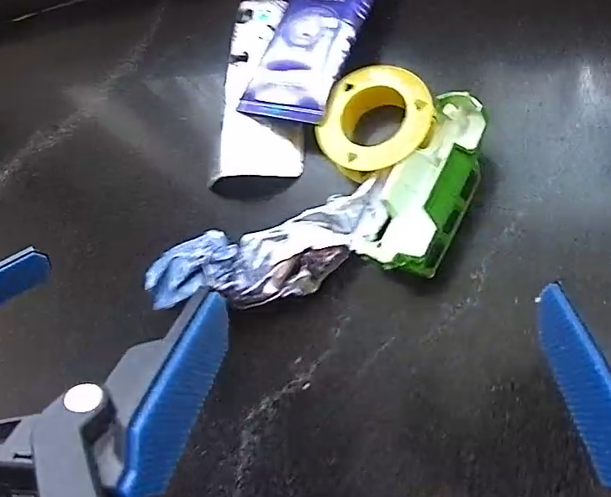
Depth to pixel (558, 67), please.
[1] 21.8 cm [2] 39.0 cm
[1] 21.8 cm
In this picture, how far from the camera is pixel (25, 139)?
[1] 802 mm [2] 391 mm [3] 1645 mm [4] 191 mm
[2] 391 mm
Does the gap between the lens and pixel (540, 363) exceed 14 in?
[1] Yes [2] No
[2] No
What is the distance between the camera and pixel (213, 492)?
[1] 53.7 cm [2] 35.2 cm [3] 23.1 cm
[3] 23.1 cm
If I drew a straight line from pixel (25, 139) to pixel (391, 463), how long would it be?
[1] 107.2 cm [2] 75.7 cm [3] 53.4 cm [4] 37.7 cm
[4] 37.7 cm
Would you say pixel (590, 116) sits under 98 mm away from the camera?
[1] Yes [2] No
[2] No
